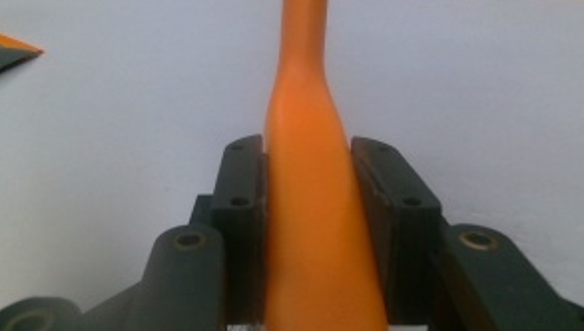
1. Looking at this photo, what's the depth of the spot at (x=529, y=74)?
(a) 13 cm
(b) 4 cm
(c) 25 cm
(d) 7 cm
(c) 25 cm
2. Tell me the distance from the camera to the spot at (x=517, y=188).
(a) 19 cm
(b) 34 cm
(c) 61 cm
(a) 19 cm
3. Tell me the distance from the viewpoint to the spot at (x=433, y=44).
(a) 28 cm
(b) 45 cm
(a) 28 cm
4. quick q: the spot at (x=423, y=102) under 57 cm from the cam?
(a) Yes
(b) No
(a) Yes
